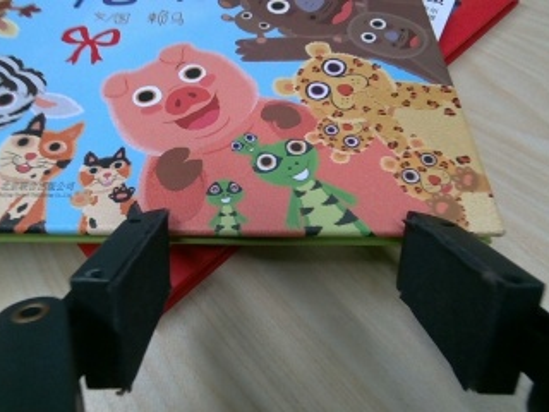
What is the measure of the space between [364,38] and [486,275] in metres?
0.099

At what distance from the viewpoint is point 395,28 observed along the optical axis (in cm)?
14.1

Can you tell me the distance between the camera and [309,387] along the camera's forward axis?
0.110 meters

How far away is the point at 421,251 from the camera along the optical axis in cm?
8.6

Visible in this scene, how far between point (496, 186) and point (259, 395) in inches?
4.59

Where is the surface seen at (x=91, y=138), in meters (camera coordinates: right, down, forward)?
(-0.052, -0.019, 0.102)

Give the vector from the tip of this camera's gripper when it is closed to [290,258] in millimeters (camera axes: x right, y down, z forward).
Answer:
(5, 12, 17)

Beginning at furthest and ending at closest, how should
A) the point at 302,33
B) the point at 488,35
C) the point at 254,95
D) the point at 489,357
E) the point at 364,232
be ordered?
the point at 488,35
the point at 302,33
the point at 254,95
the point at 364,232
the point at 489,357

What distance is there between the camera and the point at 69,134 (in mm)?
102

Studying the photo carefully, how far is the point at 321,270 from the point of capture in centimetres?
12.8

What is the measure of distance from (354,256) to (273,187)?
0.050 m

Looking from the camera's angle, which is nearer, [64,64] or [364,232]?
[364,232]

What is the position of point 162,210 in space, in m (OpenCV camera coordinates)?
(-0.028, 0.001, 0.089)

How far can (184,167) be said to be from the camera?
0.098 metres

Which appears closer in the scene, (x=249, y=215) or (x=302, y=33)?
(x=249, y=215)

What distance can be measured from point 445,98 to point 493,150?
5.5cm

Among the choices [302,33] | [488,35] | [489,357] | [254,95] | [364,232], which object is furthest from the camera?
[488,35]

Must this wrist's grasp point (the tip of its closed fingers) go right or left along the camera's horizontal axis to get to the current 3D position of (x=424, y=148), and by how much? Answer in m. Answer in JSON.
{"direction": "right", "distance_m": 0.040}

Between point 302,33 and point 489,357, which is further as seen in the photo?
point 302,33

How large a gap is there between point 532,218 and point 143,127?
13.9cm

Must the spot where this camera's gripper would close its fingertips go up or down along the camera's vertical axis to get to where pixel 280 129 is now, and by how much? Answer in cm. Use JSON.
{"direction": "up", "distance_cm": 2.8}

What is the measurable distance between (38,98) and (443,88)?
0.128m

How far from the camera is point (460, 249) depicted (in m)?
0.075

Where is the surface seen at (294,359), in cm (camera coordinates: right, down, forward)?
(0.6, 4.6, 11.3)

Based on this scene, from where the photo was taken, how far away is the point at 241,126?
106 mm

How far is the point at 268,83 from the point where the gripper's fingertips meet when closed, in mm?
45

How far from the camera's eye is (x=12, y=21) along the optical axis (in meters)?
0.136
